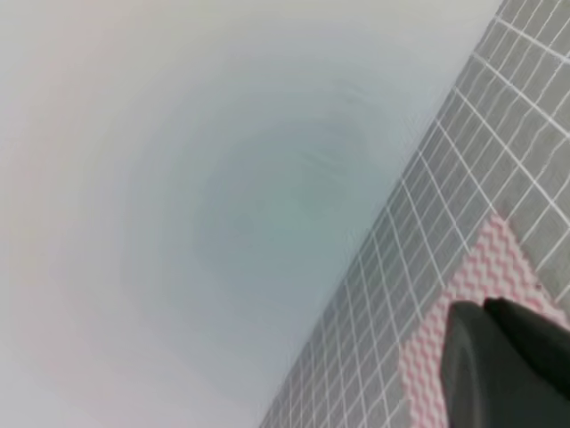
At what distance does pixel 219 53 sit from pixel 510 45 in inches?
12.39

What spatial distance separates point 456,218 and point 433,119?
185mm

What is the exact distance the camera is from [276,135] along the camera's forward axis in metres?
0.691

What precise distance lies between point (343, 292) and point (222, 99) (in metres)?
0.328

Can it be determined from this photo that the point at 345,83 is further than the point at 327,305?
No

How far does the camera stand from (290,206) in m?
0.751

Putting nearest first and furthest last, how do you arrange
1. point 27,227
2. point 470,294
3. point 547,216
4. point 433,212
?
point 547,216 < point 470,294 < point 433,212 < point 27,227

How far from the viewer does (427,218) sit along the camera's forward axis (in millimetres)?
611

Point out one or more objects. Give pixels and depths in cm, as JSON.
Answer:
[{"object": "towel", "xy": [481, 267], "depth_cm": 47.6}]

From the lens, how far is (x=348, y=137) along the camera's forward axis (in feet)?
2.285

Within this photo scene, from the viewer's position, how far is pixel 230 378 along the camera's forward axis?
931 millimetres

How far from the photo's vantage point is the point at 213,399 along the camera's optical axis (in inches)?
37.76

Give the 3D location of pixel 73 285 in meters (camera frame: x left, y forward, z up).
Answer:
(0.303, 0.820, -0.084)

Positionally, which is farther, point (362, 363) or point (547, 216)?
point (362, 363)

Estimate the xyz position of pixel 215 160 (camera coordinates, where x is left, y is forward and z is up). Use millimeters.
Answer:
(77, 707, 91)

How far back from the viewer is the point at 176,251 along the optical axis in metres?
0.787

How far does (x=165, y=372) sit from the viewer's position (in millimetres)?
917

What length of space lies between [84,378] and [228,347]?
0.825 feet
